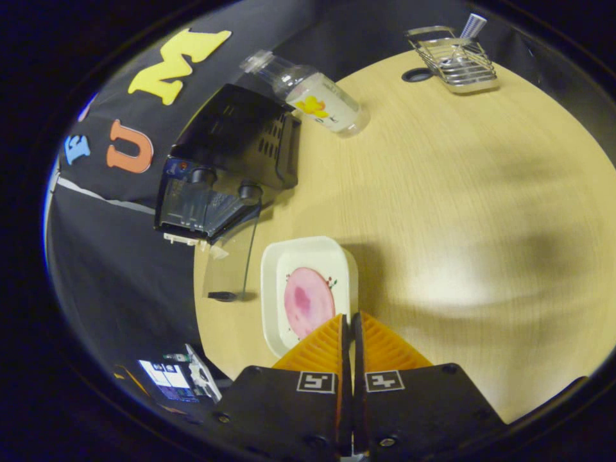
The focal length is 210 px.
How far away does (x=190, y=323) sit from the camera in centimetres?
108.7

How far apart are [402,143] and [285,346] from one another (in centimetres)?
30.0

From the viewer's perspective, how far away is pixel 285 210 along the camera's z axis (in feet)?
1.101

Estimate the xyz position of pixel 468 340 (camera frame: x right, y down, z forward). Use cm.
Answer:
(12.0, 9.9, 10.4)

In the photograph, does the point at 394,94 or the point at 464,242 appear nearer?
the point at 464,242

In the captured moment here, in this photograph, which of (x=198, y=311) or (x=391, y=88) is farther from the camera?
(x=198, y=311)

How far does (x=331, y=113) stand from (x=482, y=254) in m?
0.238

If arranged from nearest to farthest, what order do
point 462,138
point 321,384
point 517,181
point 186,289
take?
point 321,384 < point 517,181 < point 462,138 < point 186,289

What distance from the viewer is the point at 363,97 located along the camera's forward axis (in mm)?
268

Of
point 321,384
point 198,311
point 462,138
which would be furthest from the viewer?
point 198,311

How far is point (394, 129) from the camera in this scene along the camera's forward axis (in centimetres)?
20.8

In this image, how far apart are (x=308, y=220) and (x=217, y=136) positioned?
0.627 feet

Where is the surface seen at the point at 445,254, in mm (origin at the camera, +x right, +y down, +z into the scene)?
(110, 22, 141)

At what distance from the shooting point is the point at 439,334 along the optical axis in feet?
0.409

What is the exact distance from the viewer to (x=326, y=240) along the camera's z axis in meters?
0.173

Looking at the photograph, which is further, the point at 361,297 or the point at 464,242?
the point at 361,297

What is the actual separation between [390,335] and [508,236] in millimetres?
123

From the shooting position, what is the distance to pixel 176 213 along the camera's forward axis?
462 mm

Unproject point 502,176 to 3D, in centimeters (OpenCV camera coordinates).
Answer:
(15.7, -5.5, 10.9)

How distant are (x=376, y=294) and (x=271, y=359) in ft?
0.821

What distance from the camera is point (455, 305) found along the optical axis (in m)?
0.122

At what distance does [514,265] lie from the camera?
0.303ft

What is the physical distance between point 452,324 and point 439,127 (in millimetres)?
221
